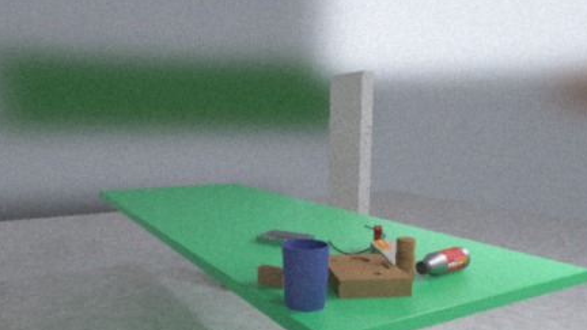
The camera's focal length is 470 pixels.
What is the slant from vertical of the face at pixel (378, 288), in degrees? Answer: 0
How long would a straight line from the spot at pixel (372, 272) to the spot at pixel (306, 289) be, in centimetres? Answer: 19
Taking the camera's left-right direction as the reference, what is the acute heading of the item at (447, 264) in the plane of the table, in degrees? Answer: 40
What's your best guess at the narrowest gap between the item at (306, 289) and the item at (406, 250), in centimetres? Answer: 21
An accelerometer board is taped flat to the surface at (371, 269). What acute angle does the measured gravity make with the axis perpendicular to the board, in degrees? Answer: 1
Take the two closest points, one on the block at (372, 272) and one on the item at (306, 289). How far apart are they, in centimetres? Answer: 3
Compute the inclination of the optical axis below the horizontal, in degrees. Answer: 5
